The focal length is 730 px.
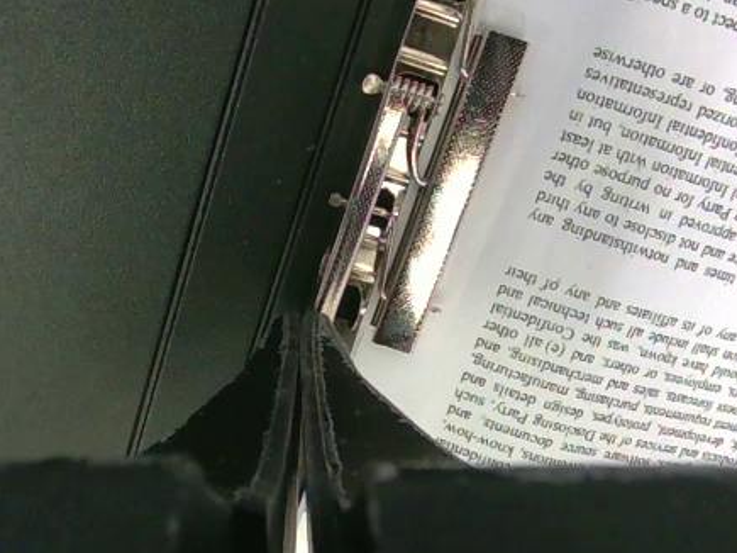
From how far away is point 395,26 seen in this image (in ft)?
0.46

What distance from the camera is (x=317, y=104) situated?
0.14 metres

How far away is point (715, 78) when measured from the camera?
0.503 ft

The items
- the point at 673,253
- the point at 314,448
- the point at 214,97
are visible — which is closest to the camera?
the point at 314,448

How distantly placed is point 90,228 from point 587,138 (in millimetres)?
103

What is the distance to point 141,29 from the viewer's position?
0.13 metres

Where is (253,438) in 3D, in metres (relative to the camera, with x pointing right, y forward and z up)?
(-0.013, 0.083, -0.018)

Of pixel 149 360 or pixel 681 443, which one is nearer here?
pixel 149 360

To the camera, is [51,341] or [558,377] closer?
[51,341]

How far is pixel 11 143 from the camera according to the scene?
0.437ft

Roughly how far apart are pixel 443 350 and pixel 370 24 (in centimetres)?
7.1

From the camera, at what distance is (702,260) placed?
0.551 ft

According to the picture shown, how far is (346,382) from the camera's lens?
10.4cm

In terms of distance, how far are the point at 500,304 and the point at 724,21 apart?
0.237 ft

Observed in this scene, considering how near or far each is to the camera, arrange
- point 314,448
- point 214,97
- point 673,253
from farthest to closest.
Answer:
point 673,253
point 214,97
point 314,448

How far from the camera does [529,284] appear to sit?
16.2 cm

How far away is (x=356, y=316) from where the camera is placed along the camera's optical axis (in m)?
0.16

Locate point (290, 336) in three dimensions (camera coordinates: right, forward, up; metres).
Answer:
(-0.014, 0.126, -0.010)

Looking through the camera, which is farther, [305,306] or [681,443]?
[681,443]

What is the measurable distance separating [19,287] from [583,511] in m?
0.14

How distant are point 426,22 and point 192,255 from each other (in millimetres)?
65

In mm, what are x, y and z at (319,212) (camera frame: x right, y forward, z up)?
(-10, 149, 13)

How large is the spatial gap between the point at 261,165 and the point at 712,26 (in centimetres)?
9.4
